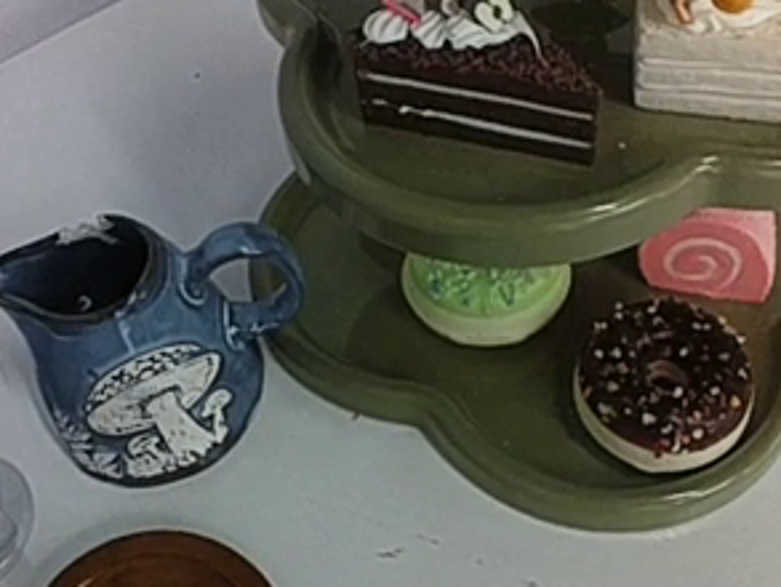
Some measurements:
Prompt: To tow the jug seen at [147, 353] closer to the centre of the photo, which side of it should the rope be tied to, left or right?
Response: right

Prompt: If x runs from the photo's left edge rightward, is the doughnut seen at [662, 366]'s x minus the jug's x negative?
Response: no

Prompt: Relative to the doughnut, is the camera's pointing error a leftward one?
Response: yes

